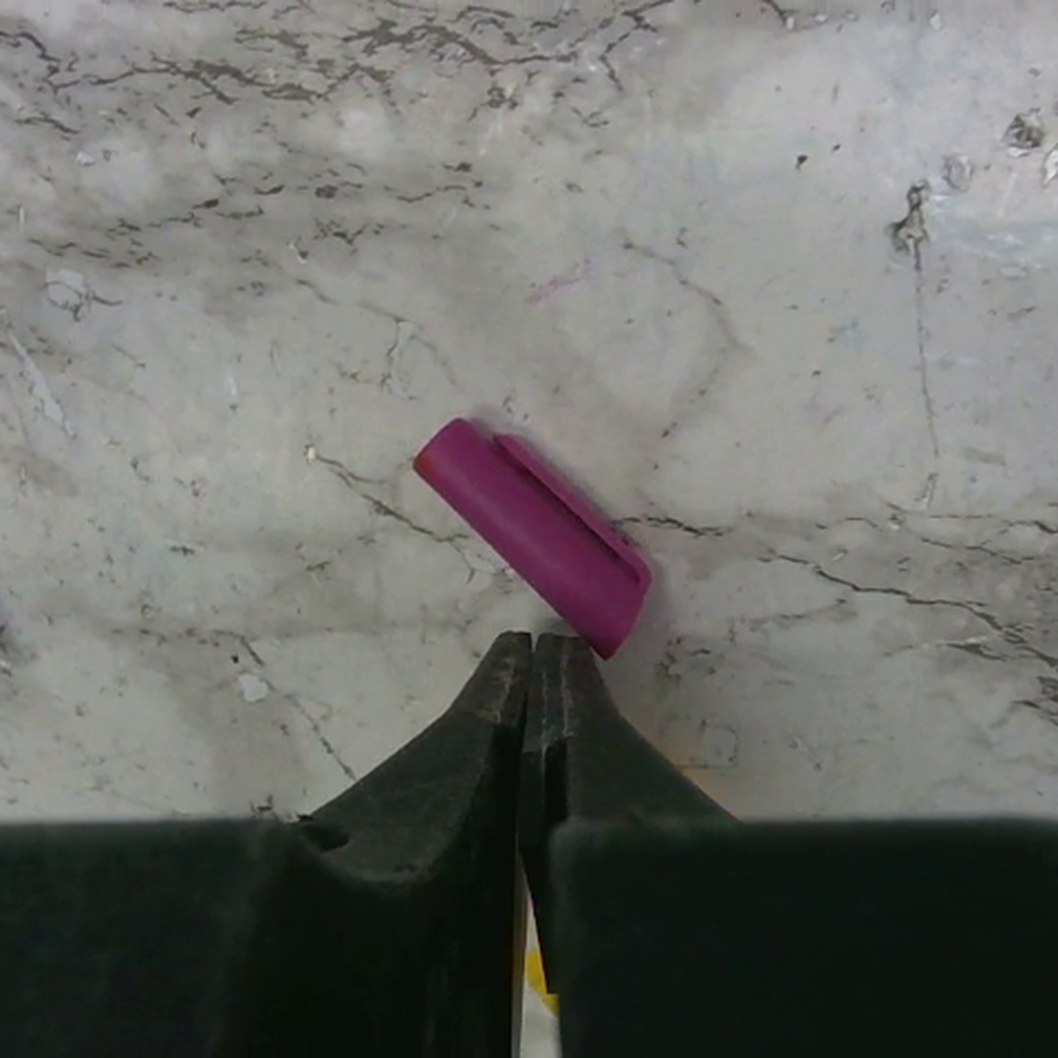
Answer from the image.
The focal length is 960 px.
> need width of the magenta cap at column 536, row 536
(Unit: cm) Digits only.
1.5
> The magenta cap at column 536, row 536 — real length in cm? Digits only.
4.1
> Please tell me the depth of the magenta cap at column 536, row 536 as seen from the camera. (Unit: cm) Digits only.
14.4
